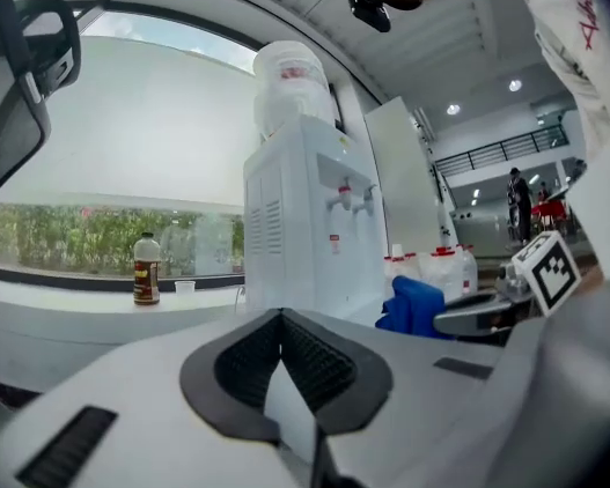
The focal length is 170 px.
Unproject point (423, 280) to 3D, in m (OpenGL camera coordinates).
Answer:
(0.713, -0.230, -0.976)

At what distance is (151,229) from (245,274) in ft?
2.086

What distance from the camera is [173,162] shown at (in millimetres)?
677

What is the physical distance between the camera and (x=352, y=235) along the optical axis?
0.437 metres

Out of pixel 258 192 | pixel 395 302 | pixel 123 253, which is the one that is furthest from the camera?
pixel 123 253

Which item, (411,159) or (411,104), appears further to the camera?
(411,104)

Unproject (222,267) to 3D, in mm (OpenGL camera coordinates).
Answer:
(-467, -144, -934)

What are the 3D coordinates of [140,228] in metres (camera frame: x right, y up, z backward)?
(-0.790, 0.057, -0.629)

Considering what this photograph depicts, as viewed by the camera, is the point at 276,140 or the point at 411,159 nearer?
the point at 276,140

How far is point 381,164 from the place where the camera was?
4.617 feet

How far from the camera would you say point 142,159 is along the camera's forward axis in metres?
0.570

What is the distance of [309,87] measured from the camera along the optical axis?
0.406 meters

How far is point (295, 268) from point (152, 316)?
0.439 metres

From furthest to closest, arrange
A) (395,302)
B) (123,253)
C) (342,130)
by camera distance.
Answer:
(342,130) > (123,253) > (395,302)

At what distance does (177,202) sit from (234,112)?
2.411ft

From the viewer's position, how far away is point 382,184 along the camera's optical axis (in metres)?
1.419

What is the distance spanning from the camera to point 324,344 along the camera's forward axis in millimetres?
68

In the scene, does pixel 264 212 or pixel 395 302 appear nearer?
pixel 395 302

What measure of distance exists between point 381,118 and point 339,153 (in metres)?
1.519

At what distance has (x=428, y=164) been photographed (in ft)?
4.066

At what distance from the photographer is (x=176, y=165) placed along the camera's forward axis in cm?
69.0

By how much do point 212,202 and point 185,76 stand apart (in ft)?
2.970

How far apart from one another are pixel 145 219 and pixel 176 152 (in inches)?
15.25
